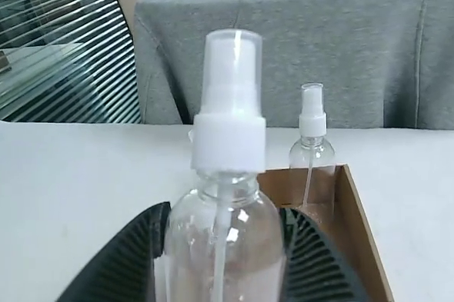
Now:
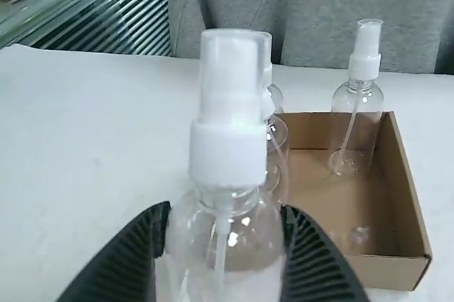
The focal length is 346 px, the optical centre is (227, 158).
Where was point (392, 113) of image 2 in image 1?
[346, 166]
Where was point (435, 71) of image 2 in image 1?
[384, 126]
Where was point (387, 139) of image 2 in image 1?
[345, 190]
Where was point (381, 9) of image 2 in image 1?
[328, 73]
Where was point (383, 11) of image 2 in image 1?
[330, 75]
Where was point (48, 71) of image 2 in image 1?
[17, 143]
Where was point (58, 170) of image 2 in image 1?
[23, 243]
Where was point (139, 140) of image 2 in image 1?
[108, 206]
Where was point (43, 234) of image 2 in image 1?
out of view
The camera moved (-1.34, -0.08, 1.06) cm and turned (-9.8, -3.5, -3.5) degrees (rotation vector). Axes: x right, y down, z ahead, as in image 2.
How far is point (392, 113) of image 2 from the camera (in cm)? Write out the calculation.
Match in image 1: (346, 166)
Lens distortion: small
With the camera's turn undone = (346, 166) rotated by (9.8, 3.5, 3.5) degrees = (373, 114)
Shift in x = 373 - 392 = -19 px
Pixels from centre = 373 - 227 = 146 px
Depth = (focal length × move right - pixels from centre × move ahead) / shift = (346 × (-1.34) - 146 × 1.06) / (-19) = (-463.64 - 154.76) / (-19) = -618.4 / (-19) = 32.5 cm
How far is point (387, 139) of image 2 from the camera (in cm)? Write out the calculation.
Match in image 1: (345, 190)
Lens distortion: small
With the camera's turn undone = (345, 190) rotated by (9.8, 3.5, 3.5) degrees = (368, 139)
Shift in x = 368 - 387 = -19 px
Pixels from centre = 368 - 227 = 141 px
Depth = (focal length × move right - pixels from centre × move ahead) / shift = (346 × (-1.34) - 141 × 1.06) / (-19) = (-463.64 - 149.46) / (-19) = -613.1 / (-19) = 32.3 cm
